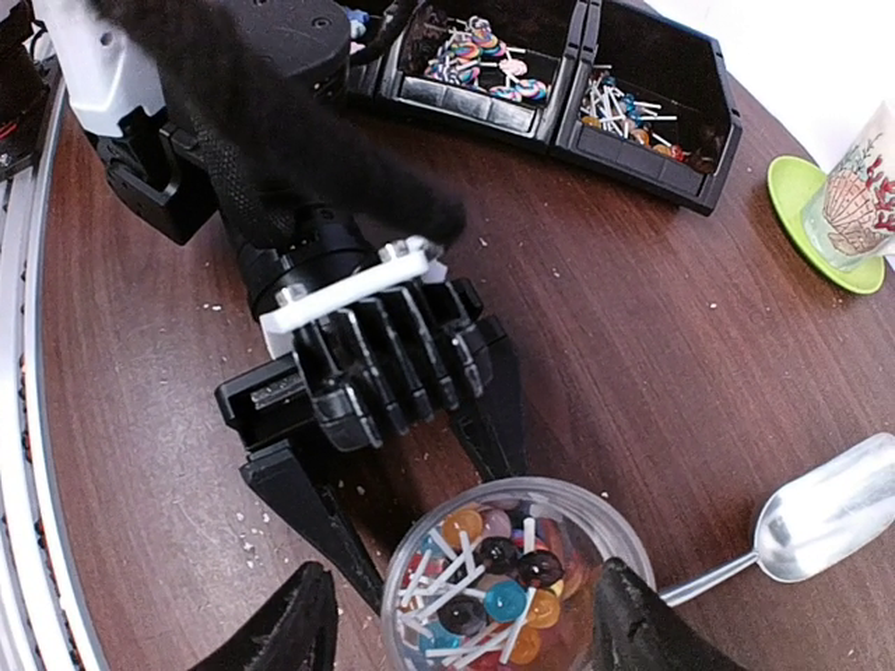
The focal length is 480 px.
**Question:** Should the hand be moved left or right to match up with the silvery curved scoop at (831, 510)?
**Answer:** right

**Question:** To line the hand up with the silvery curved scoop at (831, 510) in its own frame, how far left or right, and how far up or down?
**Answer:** right 20.6 cm and down 8.0 cm

